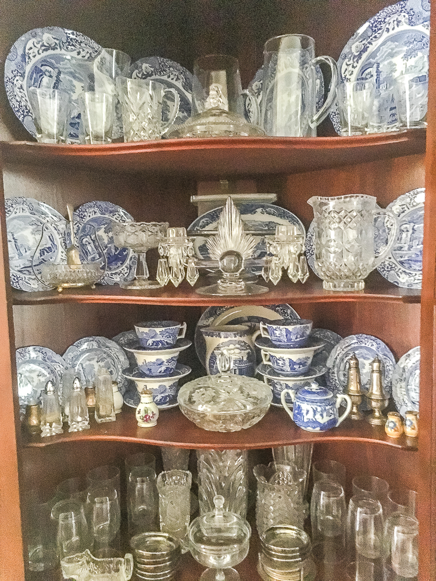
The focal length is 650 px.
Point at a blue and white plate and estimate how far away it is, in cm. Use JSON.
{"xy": [50, 70], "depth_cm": 150.2}
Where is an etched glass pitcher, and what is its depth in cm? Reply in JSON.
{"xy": [348, 239], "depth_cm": 140.4}
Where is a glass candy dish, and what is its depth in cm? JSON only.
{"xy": [225, 400], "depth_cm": 146.1}
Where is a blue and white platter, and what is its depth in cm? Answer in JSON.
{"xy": [252, 224], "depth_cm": 164.0}
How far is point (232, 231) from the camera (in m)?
1.477
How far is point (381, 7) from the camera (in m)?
1.479
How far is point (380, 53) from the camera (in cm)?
146.0
